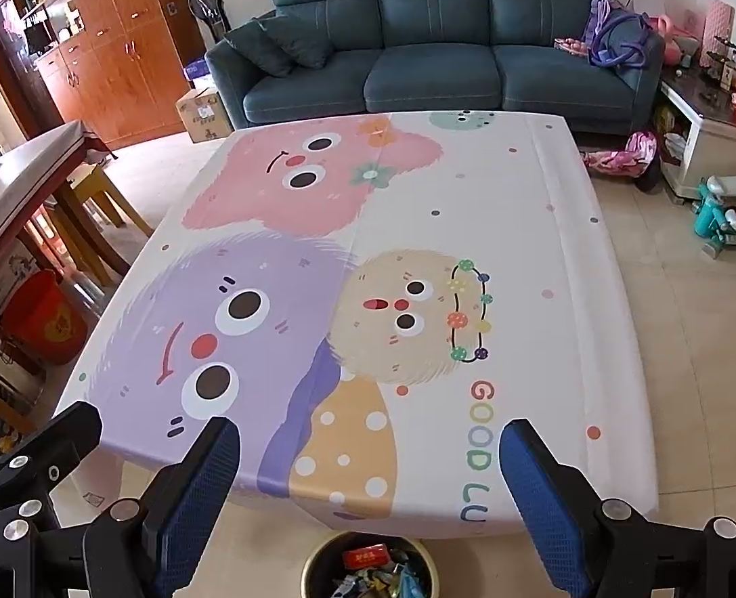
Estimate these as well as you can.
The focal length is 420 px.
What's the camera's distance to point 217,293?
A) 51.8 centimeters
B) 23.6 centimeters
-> A) 51.8 centimeters
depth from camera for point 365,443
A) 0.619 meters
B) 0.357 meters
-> B) 0.357 meters
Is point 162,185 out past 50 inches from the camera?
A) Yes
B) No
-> A) Yes
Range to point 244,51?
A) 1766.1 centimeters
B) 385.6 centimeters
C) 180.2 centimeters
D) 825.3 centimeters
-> C) 180.2 centimeters
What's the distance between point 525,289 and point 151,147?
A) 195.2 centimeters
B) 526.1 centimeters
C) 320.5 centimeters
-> C) 320.5 centimeters
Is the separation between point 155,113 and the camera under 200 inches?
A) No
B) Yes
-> B) Yes
